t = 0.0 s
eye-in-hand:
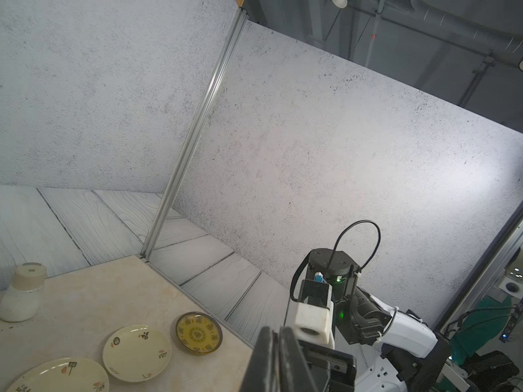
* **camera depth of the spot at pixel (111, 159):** 653 mm.
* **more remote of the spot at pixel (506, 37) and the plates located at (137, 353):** The spot at pixel (506, 37).
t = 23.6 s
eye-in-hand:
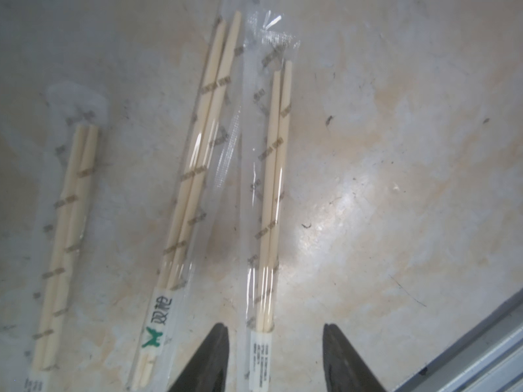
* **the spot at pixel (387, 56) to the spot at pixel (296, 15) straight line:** 44 mm.
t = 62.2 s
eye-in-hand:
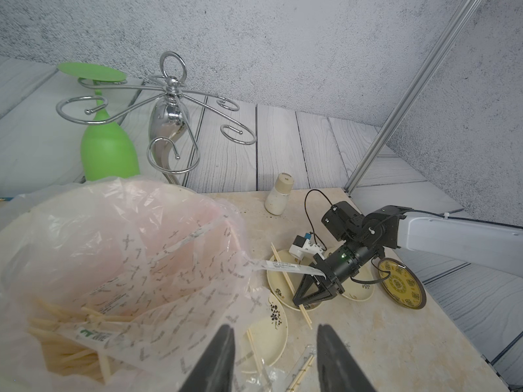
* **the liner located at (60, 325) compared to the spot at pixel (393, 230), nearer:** The liner located at (60, 325).
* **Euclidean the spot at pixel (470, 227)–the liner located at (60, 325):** 483 mm.
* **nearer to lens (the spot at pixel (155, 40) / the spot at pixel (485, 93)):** The spot at pixel (155, 40).
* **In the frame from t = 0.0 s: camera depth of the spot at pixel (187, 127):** 853 mm.
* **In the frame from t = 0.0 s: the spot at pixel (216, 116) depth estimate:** 856 mm.
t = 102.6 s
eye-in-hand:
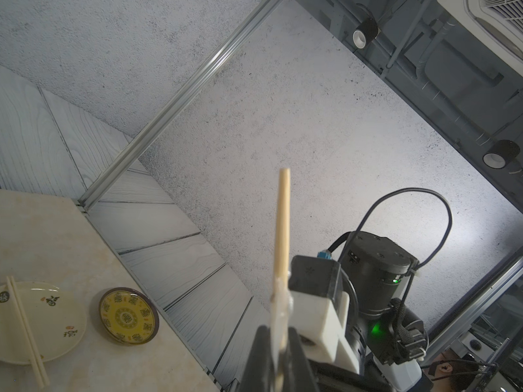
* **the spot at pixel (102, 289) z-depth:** 518 mm.
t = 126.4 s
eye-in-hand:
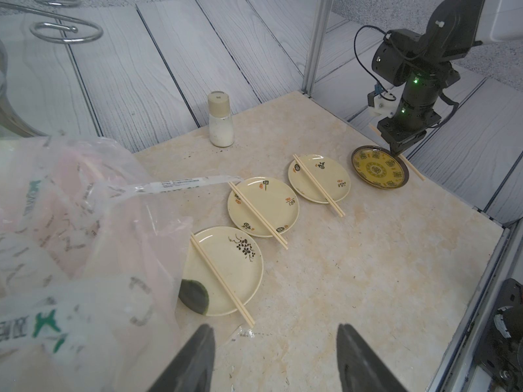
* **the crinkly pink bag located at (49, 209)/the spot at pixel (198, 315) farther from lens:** The spot at pixel (198, 315).
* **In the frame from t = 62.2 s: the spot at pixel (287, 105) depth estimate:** 586 mm.
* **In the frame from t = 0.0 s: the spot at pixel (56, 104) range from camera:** 491 mm.
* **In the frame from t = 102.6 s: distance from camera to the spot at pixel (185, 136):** 775 mm.
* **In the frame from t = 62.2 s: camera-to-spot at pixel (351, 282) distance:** 553 mm.
